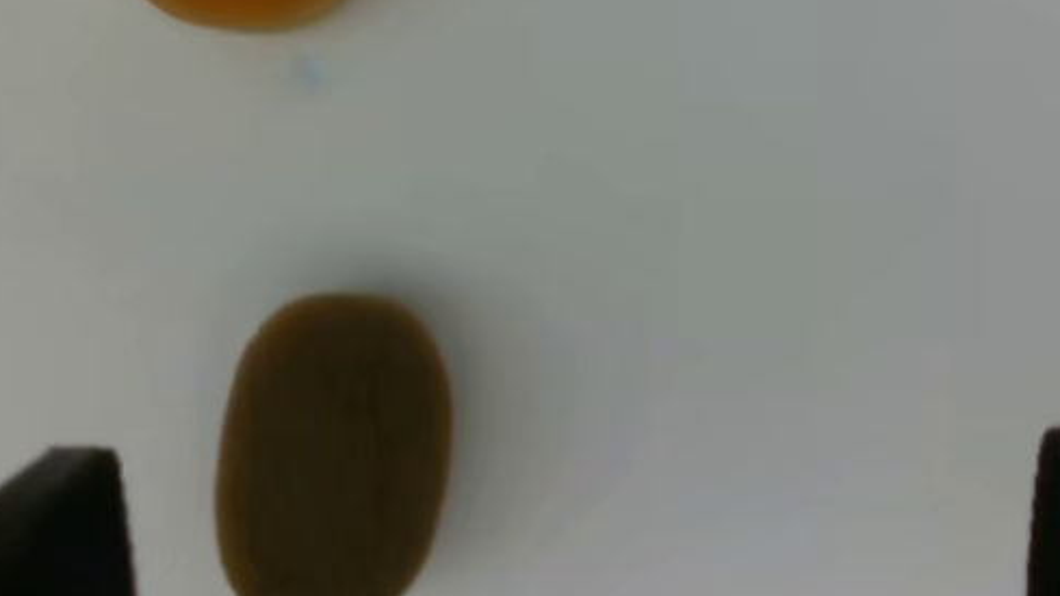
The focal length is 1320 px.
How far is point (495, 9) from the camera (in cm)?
36.3
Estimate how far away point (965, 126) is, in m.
0.363
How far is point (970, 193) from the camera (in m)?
0.360
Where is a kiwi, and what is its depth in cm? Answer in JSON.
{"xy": [339, 408], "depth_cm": 30.4}
